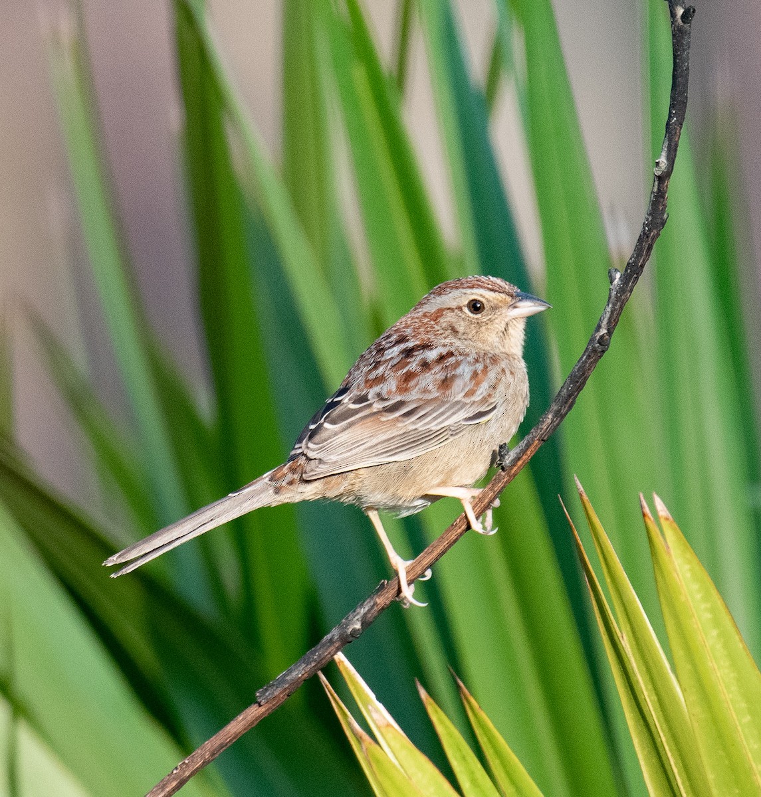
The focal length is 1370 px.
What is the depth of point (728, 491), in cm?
39.7
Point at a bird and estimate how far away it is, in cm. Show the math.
Position in the image: (401, 422)
Edge pixels: (113, 574), (547, 307)
Size in pixels = √((547 - 113)² + (574 - 307)²) = 510 px
True size ≈ 13.8 cm
Distance = focal length × true size / size in pixels = 1370 × 13.8 / 510 = 37.1 cm
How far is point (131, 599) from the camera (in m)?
0.374
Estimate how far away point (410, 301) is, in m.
0.389
